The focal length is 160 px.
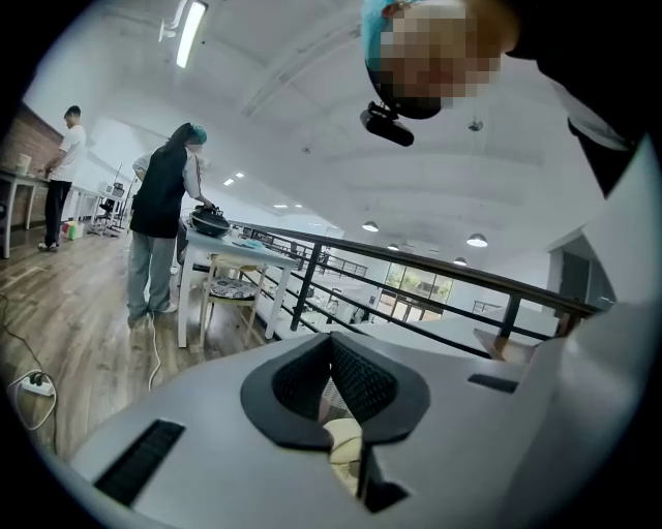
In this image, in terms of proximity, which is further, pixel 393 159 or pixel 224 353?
pixel 393 159

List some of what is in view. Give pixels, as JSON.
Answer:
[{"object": "person", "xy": [159, 239]}]

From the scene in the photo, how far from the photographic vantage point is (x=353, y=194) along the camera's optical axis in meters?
5.709

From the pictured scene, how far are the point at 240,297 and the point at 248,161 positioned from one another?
3471 millimetres

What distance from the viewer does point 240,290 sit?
1021mm

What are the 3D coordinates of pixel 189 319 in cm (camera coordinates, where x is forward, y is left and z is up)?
(104.1, 121.2, -52.1)

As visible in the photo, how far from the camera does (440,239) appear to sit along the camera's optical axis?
5.579m

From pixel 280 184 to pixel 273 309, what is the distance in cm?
358.4

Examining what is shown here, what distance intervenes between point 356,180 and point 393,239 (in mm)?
3435

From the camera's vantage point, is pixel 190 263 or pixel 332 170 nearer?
pixel 190 263

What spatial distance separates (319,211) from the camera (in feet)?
16.382

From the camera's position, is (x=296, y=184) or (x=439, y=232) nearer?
(x=296, y=184)

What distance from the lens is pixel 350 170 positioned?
4319mm

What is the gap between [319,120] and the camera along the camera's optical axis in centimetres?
263.1

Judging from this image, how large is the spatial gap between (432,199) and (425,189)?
1.710 ft

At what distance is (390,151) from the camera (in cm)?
303.9

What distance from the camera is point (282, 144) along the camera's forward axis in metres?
3.297

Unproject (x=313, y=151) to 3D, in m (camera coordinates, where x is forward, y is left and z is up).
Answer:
(3.770, 0.416, 3.001)
